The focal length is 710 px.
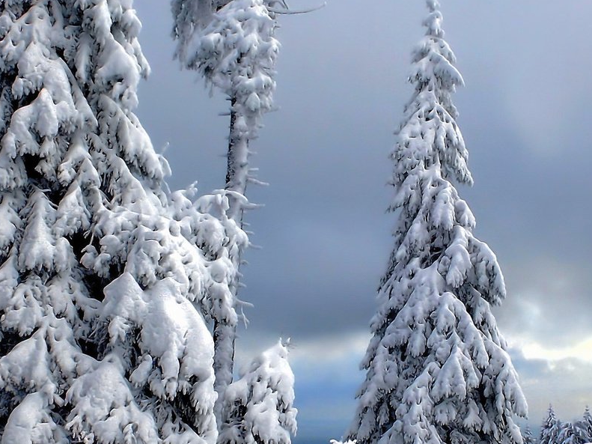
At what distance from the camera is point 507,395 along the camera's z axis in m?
15.5

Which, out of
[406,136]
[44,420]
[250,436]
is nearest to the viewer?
[44,420]

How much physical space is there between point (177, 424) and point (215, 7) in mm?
10611

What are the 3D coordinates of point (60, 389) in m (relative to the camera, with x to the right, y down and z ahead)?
(-3.40, 2.46, 10.39)

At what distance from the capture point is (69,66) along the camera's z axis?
12.1 meters

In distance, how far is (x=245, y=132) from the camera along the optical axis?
48.4ft

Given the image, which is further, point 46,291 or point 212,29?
point 212,29

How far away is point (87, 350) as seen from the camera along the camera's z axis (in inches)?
445

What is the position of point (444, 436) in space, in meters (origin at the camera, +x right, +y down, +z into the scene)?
(3.38, 4.90, 15.54)

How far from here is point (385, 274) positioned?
58.9 ft

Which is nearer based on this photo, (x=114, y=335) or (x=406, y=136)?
(x=114, y=335)

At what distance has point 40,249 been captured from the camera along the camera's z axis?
1072 centimetres

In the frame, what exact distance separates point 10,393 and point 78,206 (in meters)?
2.97

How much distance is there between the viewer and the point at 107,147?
11965 mm

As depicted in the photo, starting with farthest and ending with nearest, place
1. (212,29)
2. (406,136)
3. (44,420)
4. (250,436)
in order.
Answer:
(406,136) > (212,29) > (250,436) > (44,420)

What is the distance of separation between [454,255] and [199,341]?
24.5 feet

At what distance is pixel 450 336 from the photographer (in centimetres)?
1559

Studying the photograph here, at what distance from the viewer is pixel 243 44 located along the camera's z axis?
14396 millimetres

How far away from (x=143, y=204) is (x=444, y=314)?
7367mm

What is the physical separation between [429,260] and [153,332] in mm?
8602

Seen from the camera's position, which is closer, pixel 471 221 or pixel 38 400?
pixel 38 400

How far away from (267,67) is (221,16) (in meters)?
1.33

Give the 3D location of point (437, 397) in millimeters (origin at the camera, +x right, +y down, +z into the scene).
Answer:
(3081, 3815, 14926)
